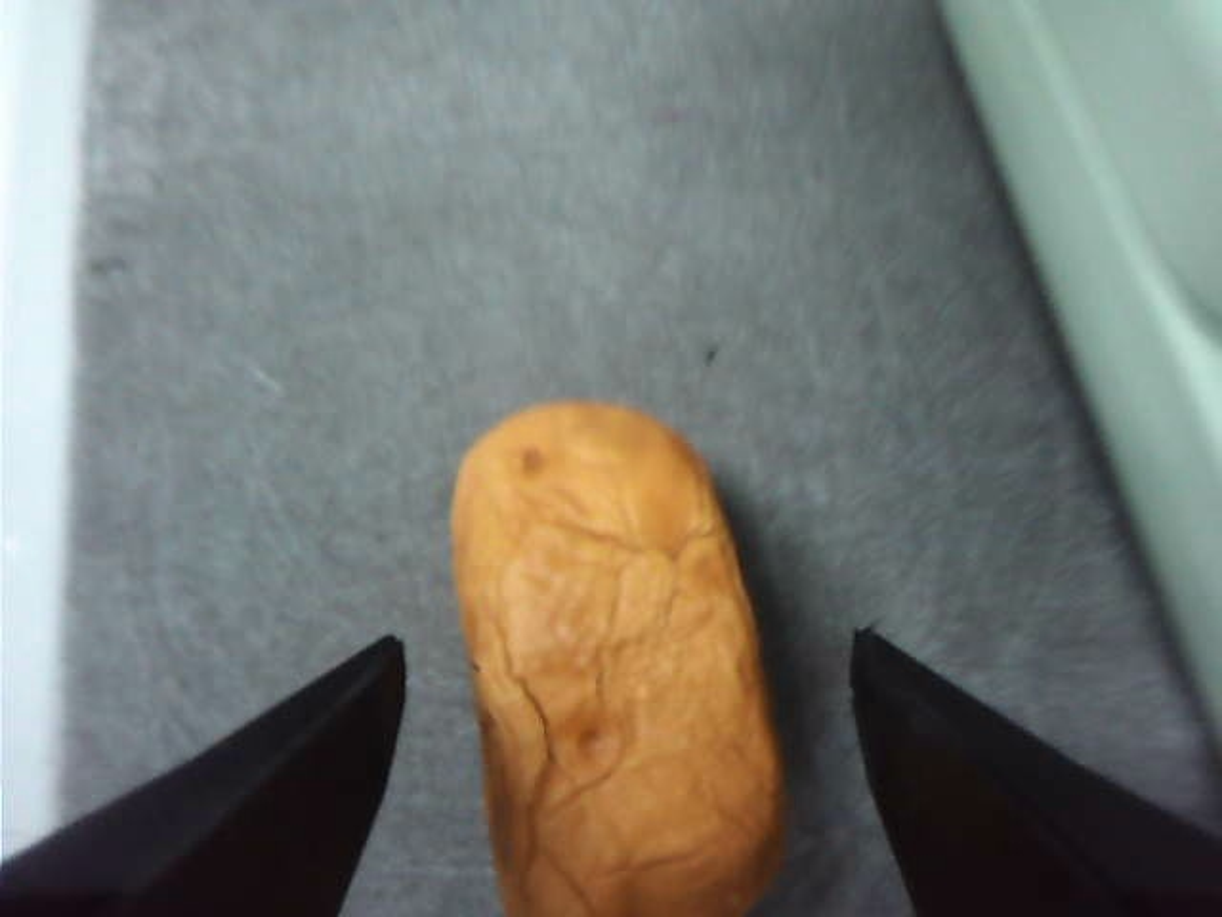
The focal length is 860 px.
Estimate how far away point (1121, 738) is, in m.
0.17
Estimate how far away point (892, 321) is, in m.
0.20
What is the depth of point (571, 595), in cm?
13.2
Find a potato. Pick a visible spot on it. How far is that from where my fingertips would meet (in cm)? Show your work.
Where the fingertips would meet: at (633, 662), depth ~ 12.3 cm
Potato: at (615, 660), depth ~ 12.8 cm
Forward = object depth - fingertip depth = 12.8 - 12.3 = 0.5 cm
Right of the fingertips ~ -0.3 cm
Down from the fingertips ~ 0.1 cm
Straight-line distance = sqrt(forward**2 + right**2 + down**2) = sqrt(0.5**2 + (-0.3)**2 + 0.1**2) = 0.6 cm
